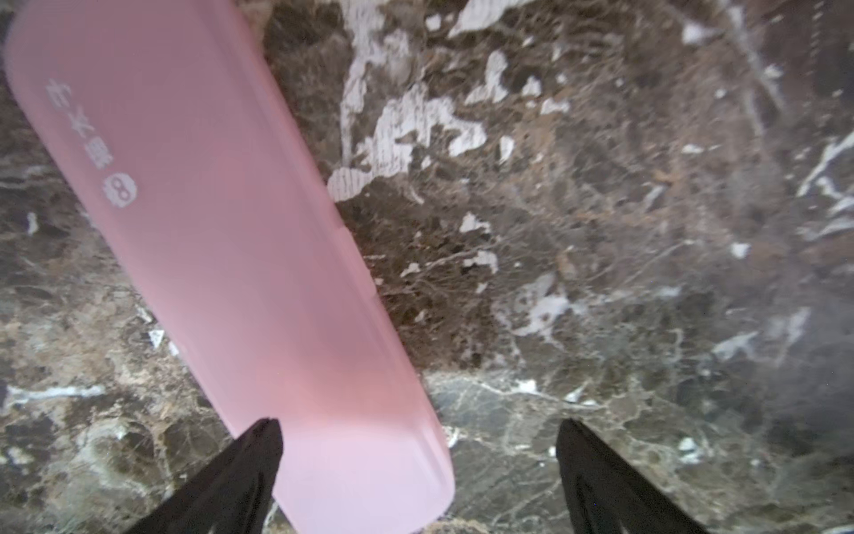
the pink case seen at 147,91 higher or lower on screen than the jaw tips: Higher.
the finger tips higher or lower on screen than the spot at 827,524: Higher.
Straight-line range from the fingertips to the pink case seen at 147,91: 14.7 centimeters.
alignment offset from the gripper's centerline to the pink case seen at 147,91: 9.8 centimeters left, 9.2 centimeters up.
